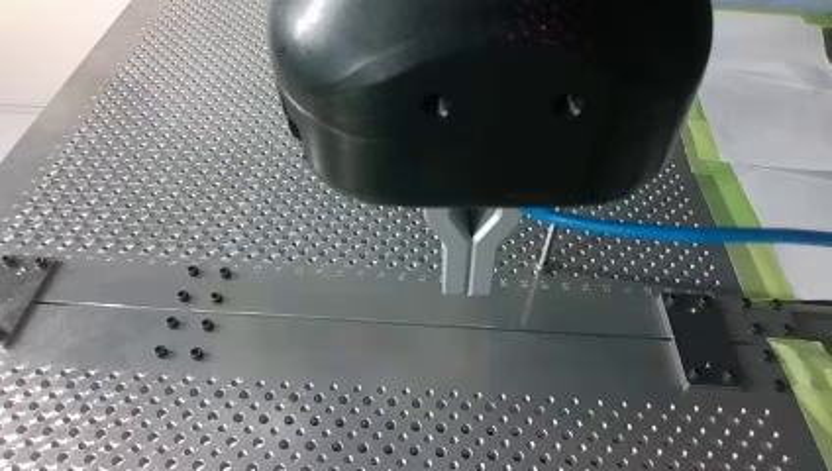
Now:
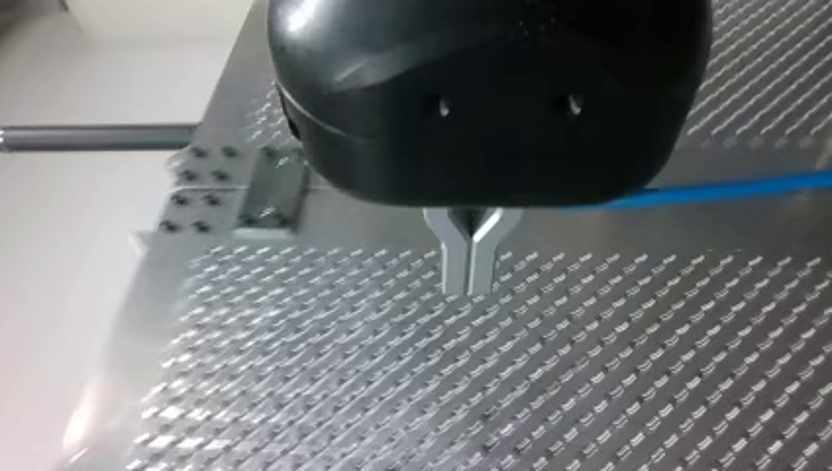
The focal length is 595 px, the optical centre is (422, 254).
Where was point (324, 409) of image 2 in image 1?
out of view
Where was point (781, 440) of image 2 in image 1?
out of view
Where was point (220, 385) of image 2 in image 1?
out of view
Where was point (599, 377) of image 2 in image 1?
out of view
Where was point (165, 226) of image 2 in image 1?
out of view
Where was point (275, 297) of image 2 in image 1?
out of view
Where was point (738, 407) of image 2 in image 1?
out of view
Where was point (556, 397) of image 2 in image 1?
out of view
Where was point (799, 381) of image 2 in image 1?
out of view
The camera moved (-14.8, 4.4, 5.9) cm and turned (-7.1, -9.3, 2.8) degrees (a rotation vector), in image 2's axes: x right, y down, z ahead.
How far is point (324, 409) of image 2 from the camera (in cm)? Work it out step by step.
Match in image 1: out of view, so can't triangulate
Estimated depth: about 40.7 cm
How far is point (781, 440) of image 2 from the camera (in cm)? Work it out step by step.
Match in image 1: out of view, so can't triangulate
Estimated depth: about 36.2 cm
